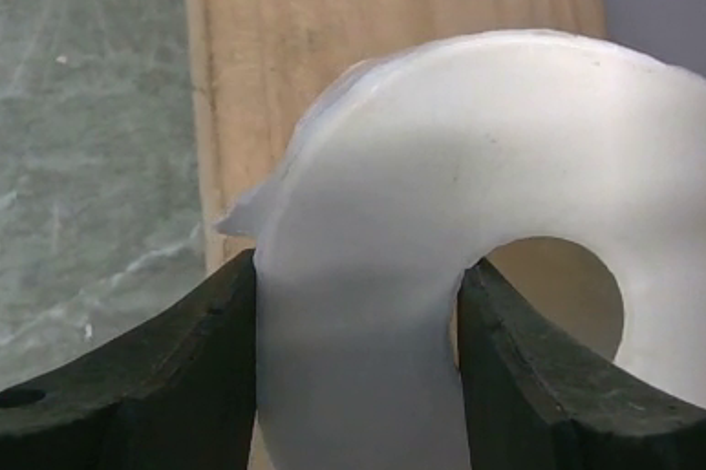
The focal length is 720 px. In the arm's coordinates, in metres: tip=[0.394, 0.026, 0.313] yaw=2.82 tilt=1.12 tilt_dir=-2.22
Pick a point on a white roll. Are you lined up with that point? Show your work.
White roll: at (452, 149)
Going straight down, the gripper lands at: (361, 269)
Gap right in the picture ≈ -0.001 m
Gap up in the picture ≈ 0.021 m
Picture right, in the arm's axes = (cos(yaw), sin(yaw)) = (cos(2.82), sin(2.82)) = (-0.949, 0.316)
Picture up, in the arm's axes = (-sin(yaw), cos(yaw)) = (-0.316, -0.949)
Move = gap right * picture right + gap up * picture up = -0.001 * (-0.949, 0.316) + 0.021 * (-0.316, -0.949) = (-0.006, -0.020) m
Target = tip + move = (0.394, 0.026) + (-0.006, -0.020) = (0.388, 0.006) m
Length of the move = sqrt((-0.006)^2 + (-0.020)^2) = 0.021 m
Lined up (within 0.02 m)? 0.021 >= 0.02, so no
